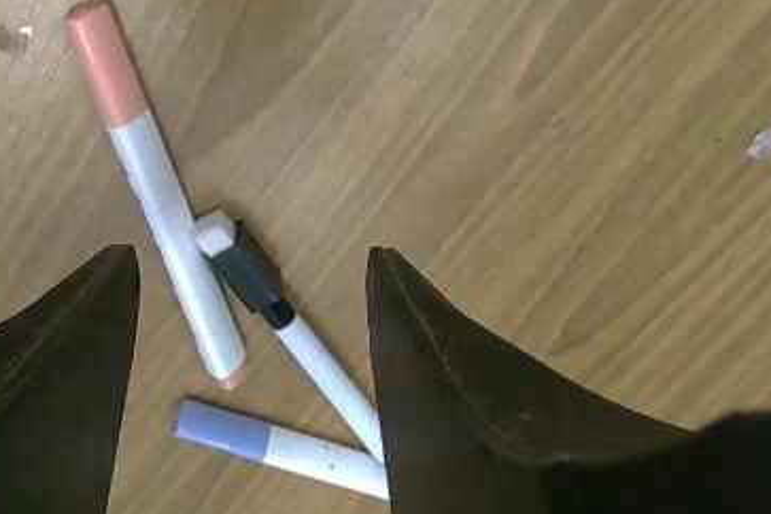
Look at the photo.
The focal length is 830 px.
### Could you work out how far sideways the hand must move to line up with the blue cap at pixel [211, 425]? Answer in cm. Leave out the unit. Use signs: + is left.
2

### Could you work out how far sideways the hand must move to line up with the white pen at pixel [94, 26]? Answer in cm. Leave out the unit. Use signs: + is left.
4

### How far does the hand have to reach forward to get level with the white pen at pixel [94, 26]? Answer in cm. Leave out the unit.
8

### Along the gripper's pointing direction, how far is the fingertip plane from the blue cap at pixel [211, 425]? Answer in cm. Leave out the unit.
2

